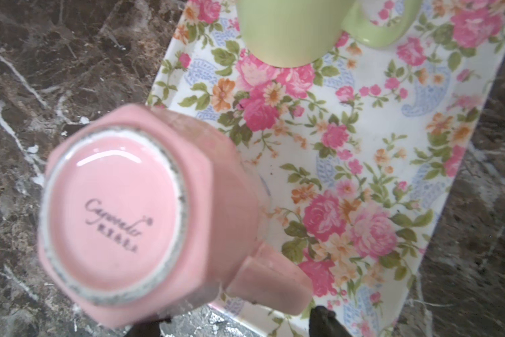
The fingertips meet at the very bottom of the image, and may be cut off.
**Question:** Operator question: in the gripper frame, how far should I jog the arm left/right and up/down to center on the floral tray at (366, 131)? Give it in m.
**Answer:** Right by 0.092 m, up by 0.053 m

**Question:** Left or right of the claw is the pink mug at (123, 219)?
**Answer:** Left

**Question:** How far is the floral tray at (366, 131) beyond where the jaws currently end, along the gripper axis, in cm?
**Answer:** 9.8 cm

